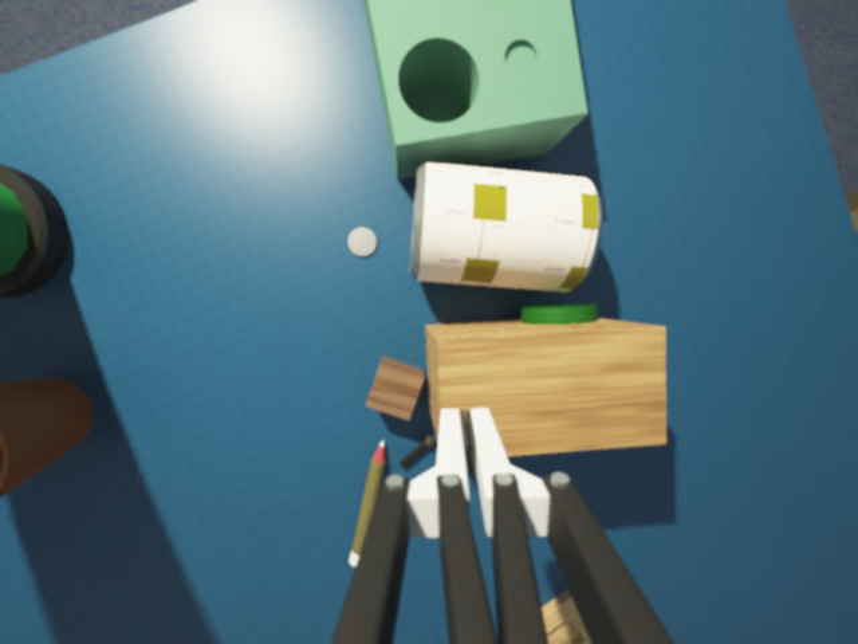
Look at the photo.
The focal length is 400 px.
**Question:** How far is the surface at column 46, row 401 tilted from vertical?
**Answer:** approx. 9°

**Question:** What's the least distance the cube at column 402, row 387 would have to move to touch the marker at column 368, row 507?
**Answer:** approx. 3 cm

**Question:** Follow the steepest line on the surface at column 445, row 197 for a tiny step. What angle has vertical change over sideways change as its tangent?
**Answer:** approx. 14°

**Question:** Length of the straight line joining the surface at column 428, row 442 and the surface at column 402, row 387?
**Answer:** approx. 6 cm

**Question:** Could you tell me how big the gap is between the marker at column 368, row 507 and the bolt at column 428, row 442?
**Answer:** approx. 1 cm

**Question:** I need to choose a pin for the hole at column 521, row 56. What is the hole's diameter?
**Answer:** approx. 2 cm

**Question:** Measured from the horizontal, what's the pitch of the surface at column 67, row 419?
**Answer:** approx. 81°

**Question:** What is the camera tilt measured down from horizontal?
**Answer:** approx. 85°

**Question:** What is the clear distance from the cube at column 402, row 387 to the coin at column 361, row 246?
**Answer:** approx. 8 cm

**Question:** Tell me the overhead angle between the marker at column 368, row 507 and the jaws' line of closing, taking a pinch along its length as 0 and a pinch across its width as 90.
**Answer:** approx. 76°

